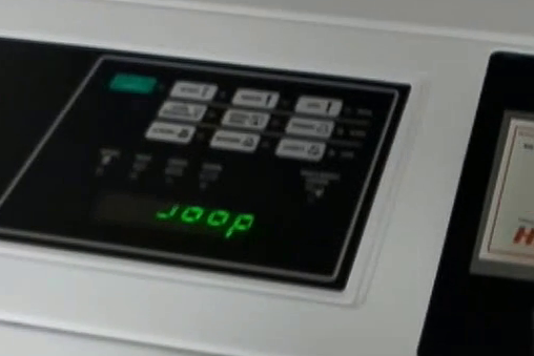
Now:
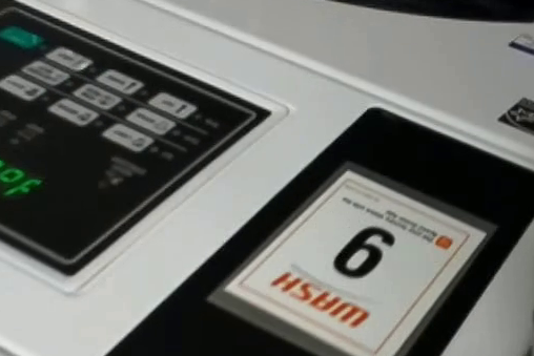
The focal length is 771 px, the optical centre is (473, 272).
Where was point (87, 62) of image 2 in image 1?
[213, 88]
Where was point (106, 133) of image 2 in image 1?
[278, 151]
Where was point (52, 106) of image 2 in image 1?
[211, 141]
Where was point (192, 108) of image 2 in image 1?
[339, 103]
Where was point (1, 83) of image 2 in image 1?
[149, 134]
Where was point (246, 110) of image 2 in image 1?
[387, 90]
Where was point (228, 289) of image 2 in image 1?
[481, 257]
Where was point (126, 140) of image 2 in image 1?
[301, 152]
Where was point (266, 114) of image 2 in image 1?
[407, 89]
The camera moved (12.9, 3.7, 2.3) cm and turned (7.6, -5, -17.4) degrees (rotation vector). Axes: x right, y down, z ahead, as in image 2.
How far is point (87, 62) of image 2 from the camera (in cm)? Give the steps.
In image 1: (213, 88)
Lens distortion: small
Without the rotation = (213, 88) rotated by (-7.6, 5, 17.4) degrees = (339, 139)
Shift in x = 339 - 87 = 252 px
Pixels from centre = 339 - 473 = -134 px
Depth = (focal length * move right - pixels from centre * move ahead) / shift = (771 * 12.9 - (-134) * 2.3) / 252 = (9945.9 - (-308.2)) / 252 = 10254.1 / 252 = 40.7 cm
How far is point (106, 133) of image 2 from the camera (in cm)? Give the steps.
In image 1: (278, 151)
Lens distortion: small
Without the rotation = (278, 151) rotated by (-7.6, 5, 17.4) degrees = (378, 213)
Shift in x = 378 - 106 = 272 px
Pixels from centre = 378 - 473 = -95 px
Depth = (focal length * move right - pixels from centre * move ahead) / shift = (771 * 12.9 - (-95) * 2.3) / 272 = (9945.9 - (-218.5)) / 272 = 10164.4 / 272 = 37.4 cm
